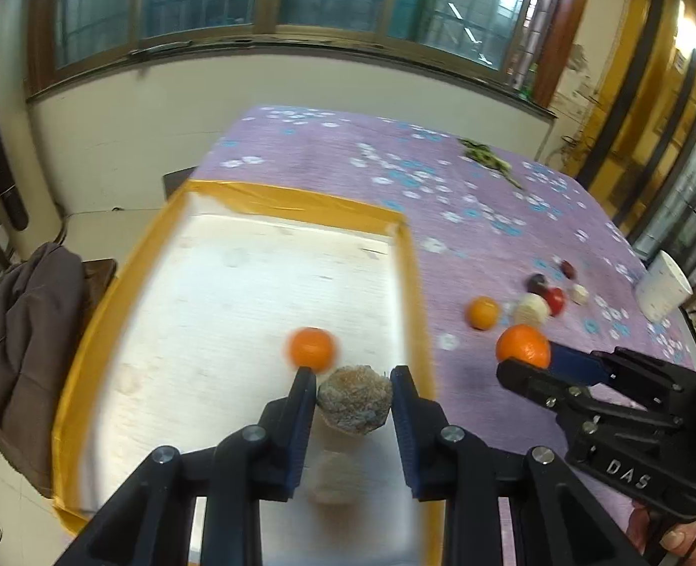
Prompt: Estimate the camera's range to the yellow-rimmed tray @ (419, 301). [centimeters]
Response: Estimated at 22.9 cm.

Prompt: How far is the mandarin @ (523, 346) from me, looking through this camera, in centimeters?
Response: Roughly 14.5 cm from the viewpoint.

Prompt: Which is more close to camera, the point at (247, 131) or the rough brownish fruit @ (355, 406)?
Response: The rough brownish fruit @ (355, 406), it seems.

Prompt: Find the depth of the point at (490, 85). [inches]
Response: The camera is 40.9 in from the point at (490, 85).

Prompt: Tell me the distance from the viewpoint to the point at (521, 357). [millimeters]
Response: It's roughly 144 mm from the lens.

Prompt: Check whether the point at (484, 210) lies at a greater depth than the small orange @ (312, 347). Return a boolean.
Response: true

